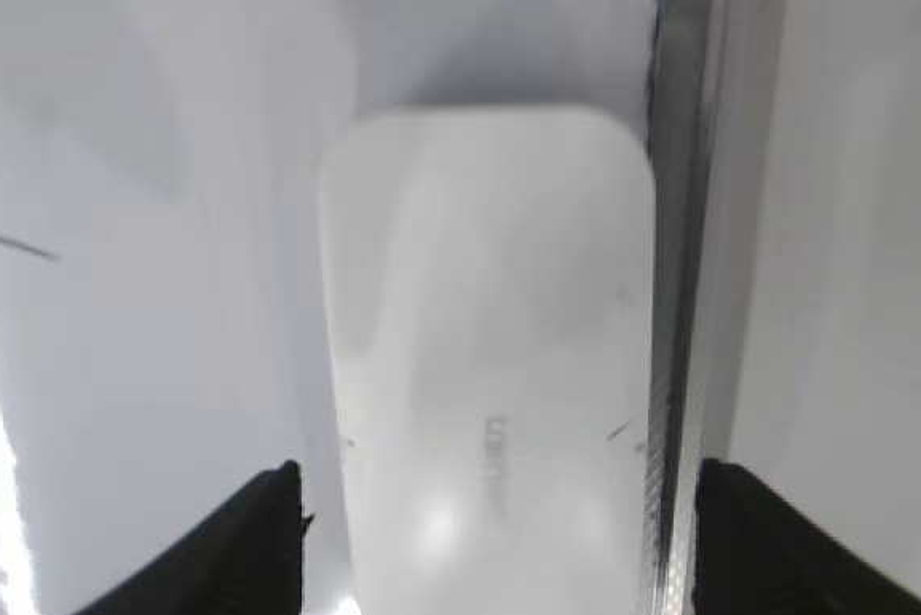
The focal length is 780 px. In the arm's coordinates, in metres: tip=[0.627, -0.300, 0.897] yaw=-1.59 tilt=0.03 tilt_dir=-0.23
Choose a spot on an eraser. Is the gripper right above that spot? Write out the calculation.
Eraser: pixel (487, 400)
Where the gripper would land: (493, 426)
Gap right in the picture: about -0.001 m
Gap up in the picture: about 0.006 m
Picture right, in the arm's axes = (cos(yaw), sin(yaw)) = (cos(-1.59), sin(-1.59)) = (-0.019, -1.000)
Picture up, in the arm's axes = (-sin(yaw), cos(yaw)) = (1.000, -0.019)
Move = gap right * picture right + gap up * picture up = -0.001 * (-0.019, -1.000) + 0.006 * (1.000, -0.019) = (0.006, 0.001) m
New position = tip + move = (0.627, -0.300) + (0.006, 0.001) = (0.633, -0.299) m
Distance to move = sqrt(0.006^2 + 0.001^2) = 0.006 m
Lined up (within 0.02 m)? 0.006 < 0.02, so yes
